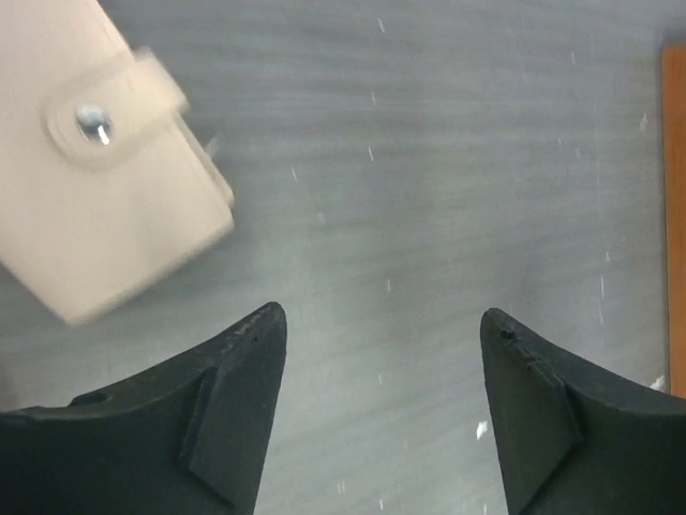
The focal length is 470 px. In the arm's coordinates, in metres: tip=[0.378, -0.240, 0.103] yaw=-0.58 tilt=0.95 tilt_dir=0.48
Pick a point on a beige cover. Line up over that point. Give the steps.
Beige cover: at (90, 214)
Going straight down, the gripper lands at: (282, 285)
Error right in the image ≈ -0.076 m
Error up in the image ≈ 0.033 m
Image right, in the arm's axes = (cos(yaw), sin(yaw)) = (cos(-0.58), sin(-0.58)) = (0.836, -0.548)
Image up, in the arm's axes = (-sin(yaw), cos(yaw)) = (0.548, 0.836)
Move = error right × image right + error up × image up = -0.076 × (0.836, -0.548) + 0.033 × (0.548, 0.836) = (-0.045, 0.069) m
Target = tip + move = (0.378, -0.240) + (-0.045, 0.069) = (0.333, -0.171) m
Distance to move = √((-0.045)² + 0.069²) = 0.082 m
Lined up before moving (within 0.02 m)? 0.082 ≥ 0.02, so no
